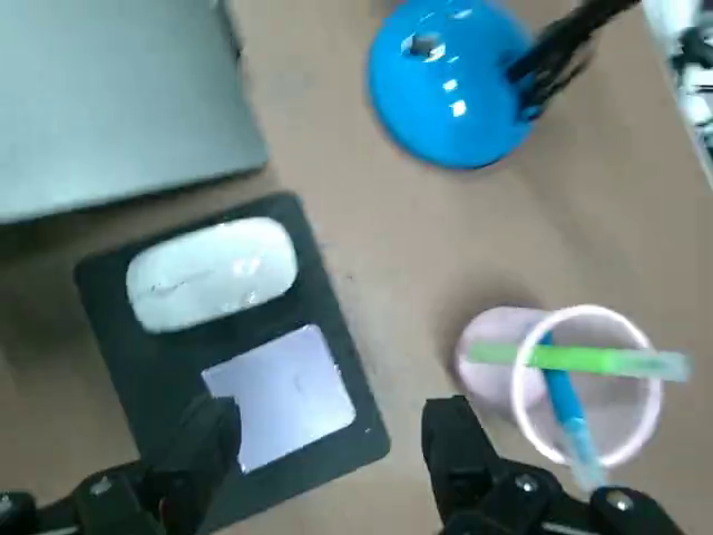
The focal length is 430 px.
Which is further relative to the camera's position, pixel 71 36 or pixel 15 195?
pixel 71 36

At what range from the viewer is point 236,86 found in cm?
26.4

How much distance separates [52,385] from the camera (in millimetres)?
273

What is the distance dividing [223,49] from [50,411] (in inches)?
9.94

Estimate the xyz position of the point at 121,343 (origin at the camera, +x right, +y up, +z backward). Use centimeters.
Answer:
(-15.5, -4.7, -27.9)

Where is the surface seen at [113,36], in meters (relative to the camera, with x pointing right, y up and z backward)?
(-0.137, 0.131, -0.237)

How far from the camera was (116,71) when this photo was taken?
236mm

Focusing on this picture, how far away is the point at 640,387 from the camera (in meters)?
0.255

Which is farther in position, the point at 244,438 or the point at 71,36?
the point at 244,438

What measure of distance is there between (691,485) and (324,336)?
310 millimetres

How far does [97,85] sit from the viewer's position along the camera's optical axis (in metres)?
0.231

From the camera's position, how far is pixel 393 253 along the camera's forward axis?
30.6 centimetres

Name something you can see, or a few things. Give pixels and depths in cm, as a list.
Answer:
- blue desk lamp (452,84): 30.5 cm
- pale lilac flat phone (285,396): 28.9 cm
- closed grey laptop (111,100): 23.3 cm
- white oval mouse (213,274): 26.4 cm

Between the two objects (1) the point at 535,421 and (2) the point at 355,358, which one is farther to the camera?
(2) the point at 355,358

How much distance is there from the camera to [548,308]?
32.2cm

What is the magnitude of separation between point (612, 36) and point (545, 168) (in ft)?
0.405

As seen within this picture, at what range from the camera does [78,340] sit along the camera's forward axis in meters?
0.276

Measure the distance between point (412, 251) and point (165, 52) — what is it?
197 millimetres
